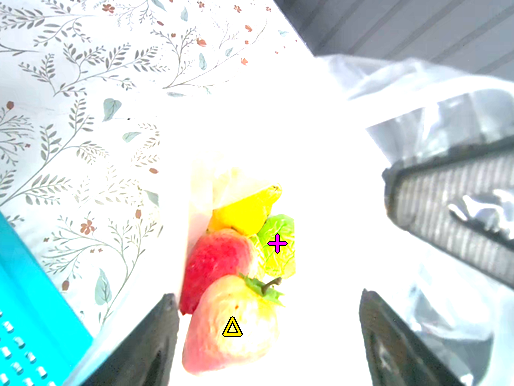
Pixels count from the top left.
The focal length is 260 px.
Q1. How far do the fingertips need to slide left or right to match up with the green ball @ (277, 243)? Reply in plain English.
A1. Around 1.2 centimetres to the right.

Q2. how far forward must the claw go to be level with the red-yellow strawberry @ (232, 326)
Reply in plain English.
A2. I'd say 3.4 centimetres.

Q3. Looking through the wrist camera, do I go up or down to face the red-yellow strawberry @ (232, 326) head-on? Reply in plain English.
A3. Needs to go down.

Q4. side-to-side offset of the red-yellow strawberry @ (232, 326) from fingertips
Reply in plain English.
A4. 2.1 centimetres to the left.

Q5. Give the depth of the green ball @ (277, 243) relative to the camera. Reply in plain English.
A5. I'd say 31.0 centimetres.

